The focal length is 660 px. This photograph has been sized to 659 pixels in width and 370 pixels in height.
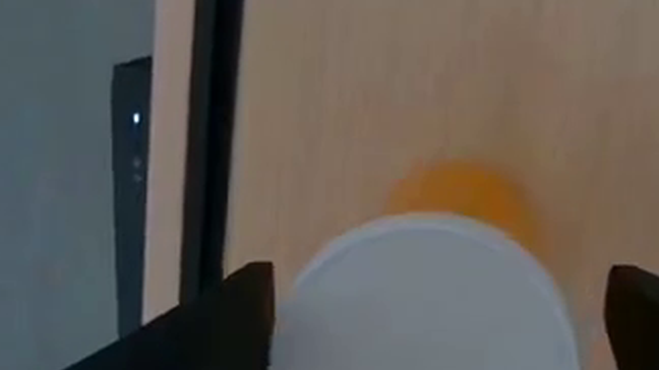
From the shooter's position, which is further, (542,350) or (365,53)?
(365,53)

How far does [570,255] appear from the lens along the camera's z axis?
0.478 ft

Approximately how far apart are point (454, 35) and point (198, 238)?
8.5 centimetres

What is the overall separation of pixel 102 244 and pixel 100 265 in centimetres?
4.0

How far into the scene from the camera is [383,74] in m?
0.15

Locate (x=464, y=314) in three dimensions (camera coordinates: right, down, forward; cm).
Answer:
(1.8, 1.7, 8.7)

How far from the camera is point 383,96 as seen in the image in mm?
149

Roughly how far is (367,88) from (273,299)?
0.06 m

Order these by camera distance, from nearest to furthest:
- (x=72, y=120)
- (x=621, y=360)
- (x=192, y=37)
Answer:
(x=621, y=360) < (x=192, y=37) < (x=72, y=120)

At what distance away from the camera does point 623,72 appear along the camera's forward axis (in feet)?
0.44

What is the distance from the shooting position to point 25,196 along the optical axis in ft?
4.15

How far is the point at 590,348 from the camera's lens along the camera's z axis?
0.15 meters

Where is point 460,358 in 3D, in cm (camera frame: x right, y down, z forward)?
(1.8, 2.4, 8.8)

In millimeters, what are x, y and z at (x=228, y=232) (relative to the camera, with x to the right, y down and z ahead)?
(-24, 12, 166)

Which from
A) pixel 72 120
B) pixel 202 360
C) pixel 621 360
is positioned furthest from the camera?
pixel 72 120

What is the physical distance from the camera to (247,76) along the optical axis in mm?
156

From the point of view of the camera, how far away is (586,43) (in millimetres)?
135

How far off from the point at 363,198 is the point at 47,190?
3.967ft

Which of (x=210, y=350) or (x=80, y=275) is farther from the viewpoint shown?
(x=80, y=275)

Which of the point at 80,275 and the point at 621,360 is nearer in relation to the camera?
the point at 621,360

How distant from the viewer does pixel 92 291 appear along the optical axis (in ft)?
4.18

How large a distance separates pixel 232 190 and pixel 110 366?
0.305 feet

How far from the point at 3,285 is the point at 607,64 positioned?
1.38 metres
